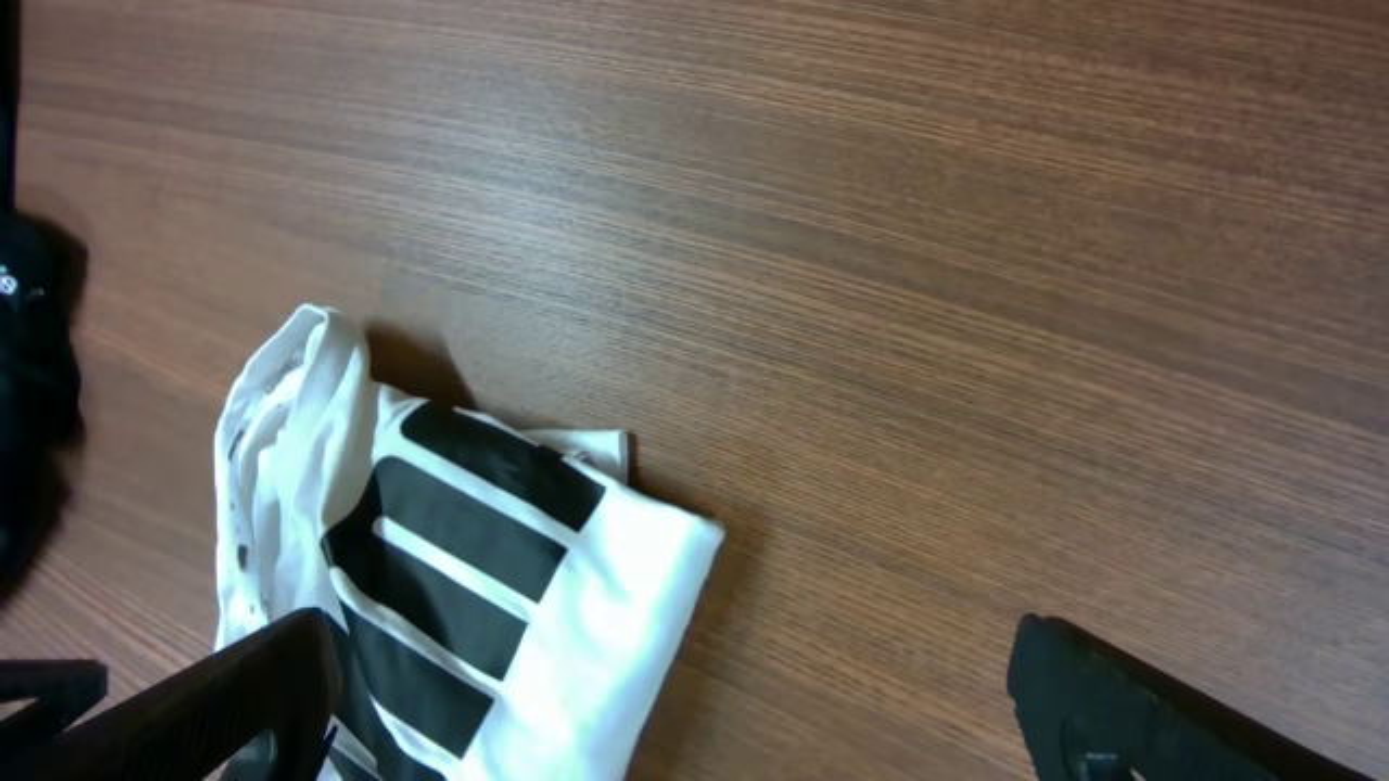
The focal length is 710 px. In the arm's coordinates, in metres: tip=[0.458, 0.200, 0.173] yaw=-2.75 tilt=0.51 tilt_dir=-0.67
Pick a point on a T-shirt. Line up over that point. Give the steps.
T-shirt: at (504, 575)
Going straight down, the gripper lands at: (817, 486)
Gap right in the image ≈ -0.111 m
Gap up in the image ≈ -0.032 m
Image right, in the arm's axes = (cos(yaw), sin(yaw)) = (cos(-2.75), sin(-2.75)) = (-0.924, -0.382)
Image up, in the arm's axes = (-sin(yaw), cos(yaw)) = (0.382, -0.924)
Move = gap right * image right + gap up * image up = -0.111 * (-0.924, -0.382) + (-0.032) * (0.382, -0.924) = (0.090, 0.072) m
Goal = tip + move = (0.458, 0.200) + (0.090, 0.072) = (0.548, 0.272) m
Distance to move = sqrt(0.090^2 + 0.072^2) = 0.115 m
Lined up before moving (within 0.02 m)? 0.115 >= 0.02, so no
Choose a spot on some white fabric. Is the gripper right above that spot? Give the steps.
White fabric: at (311, 415)
Going straight down, the gripper lands at: (817, 486)
Gap right in the image ≈ -0.198 m
Gap up in the image ≈ 0.027 m
Image right, in the arm's axes = (cos(yaw), sin(yaw)) = (cos(-2.75), sin(-2.75)) = (-0.924, -0.382)
Image up, in the arm's axes = (-sin(yaw), cos(yaw)) = (0.382, -0.924)
Move = gap right * image right + gap up * image up = -0.198 * (-0.924, -0.382) + 0.027 * (0.382, -0.924) = (0.193, 0.051) m
Goal = tip + move = (0.458, 0.200) + (0.193, 0.051) = (0.651, 0.251) m
Distance to move = sqrt(0.193^2 + 0.051^2) = 0.200 m
Lined up (within 0.02 m)? 0.200 >= 0.02, so no
